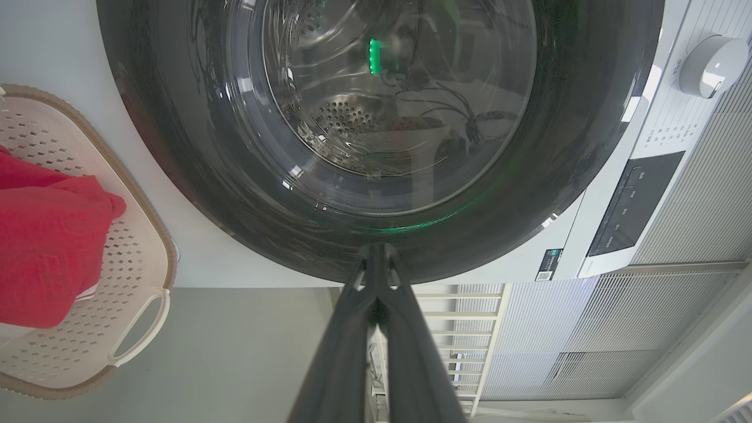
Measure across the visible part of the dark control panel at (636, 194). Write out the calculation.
Physical size ≈ 15.5 cm
Opposite edges: (605, 253), (657, 155)
Apparent size = √((657 - 605)² + (253 - 155)²) = 111 px
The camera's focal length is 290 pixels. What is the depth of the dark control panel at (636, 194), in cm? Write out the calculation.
Depth = focal length × physical size / apparent size = 290 × 15.5 / 111 = 40.5 cm
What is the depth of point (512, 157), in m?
0.32
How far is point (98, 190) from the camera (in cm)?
35.0
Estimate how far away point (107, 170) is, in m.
0.35
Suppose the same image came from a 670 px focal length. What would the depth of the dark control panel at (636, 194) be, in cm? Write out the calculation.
Depth = focal length × physical size / apparent size = 670 × 15.5 / 111 = 93.6 cm
